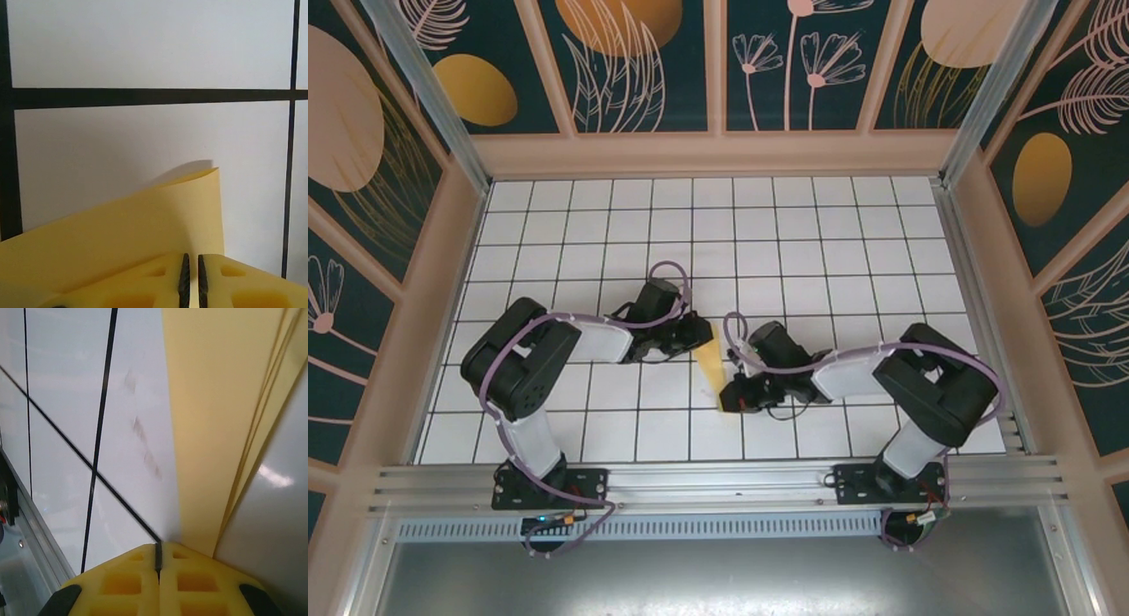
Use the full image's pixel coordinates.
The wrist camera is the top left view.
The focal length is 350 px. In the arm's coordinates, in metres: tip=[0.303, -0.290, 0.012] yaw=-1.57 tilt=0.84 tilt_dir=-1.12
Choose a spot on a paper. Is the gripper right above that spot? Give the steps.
Paper: pixel (129, 228)
Going straight down, the gripper lands at: (181, 263)
Gap right in the picture ≈ -0.017 m
Gap up in the picture ≈ 0.015 m
Picture right, in the arm's axes = (cos(yaw), sin(yaw)) = (cos(-1.57), sin(-1.57)) = (0.001, -1.000)
Picture up, in the arm's axes = (-sin(yaw), cos(yaw)) = (1.000, 0.001)
Move = gap right × picture right + gap up × picture up = -0.017 × (0.001, -1.000) + 0.015 × (1.000, 0.001) = (0.015, 0.017) m
Target = tip + move = (0.303, -0.290) + (0.015, 0.017) = (0.318, -0.273) m
Distance to move = √(0.015² + 0.017²) = 0.023 m
Lined up (within 0.02 m)? 0.023 ≥ 0.02, so no
